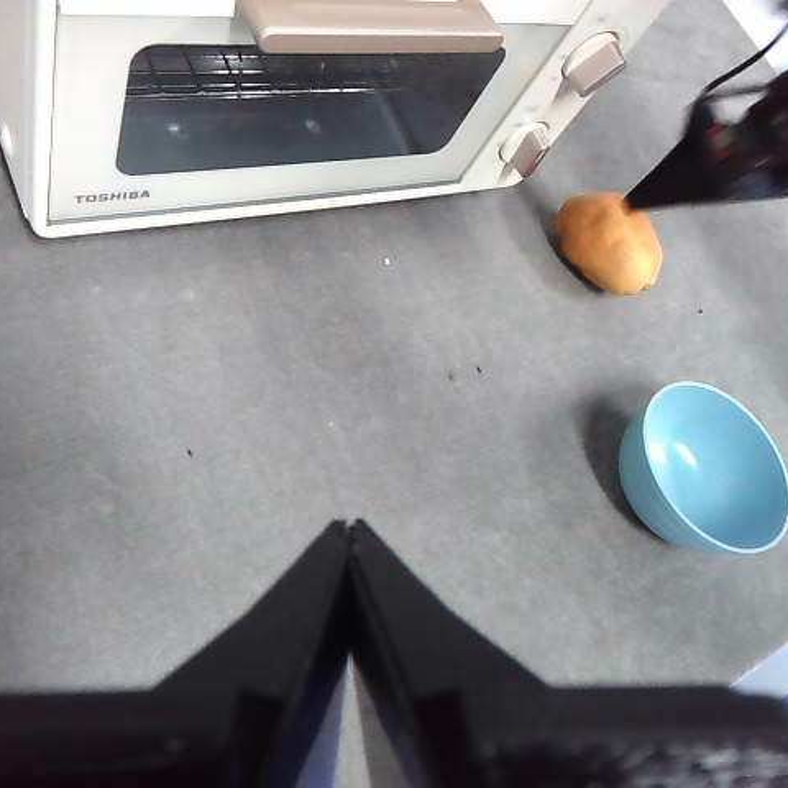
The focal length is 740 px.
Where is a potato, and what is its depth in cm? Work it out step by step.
Position in the image: (609, 242)
Endpoints: (562, 206), (657, 277)
Apparent size = √((657 − 562)² + (277 − 206)²) = 119 px
Real size ≈ 9.2 cm
Depth = focal length × real size / apparent size = 740 × 9.2 / 119 = 57.2 cm
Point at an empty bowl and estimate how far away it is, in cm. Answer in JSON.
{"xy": [708, 468], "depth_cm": 54.2}
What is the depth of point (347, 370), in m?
0.48
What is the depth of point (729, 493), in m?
0.53
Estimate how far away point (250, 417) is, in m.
0.44
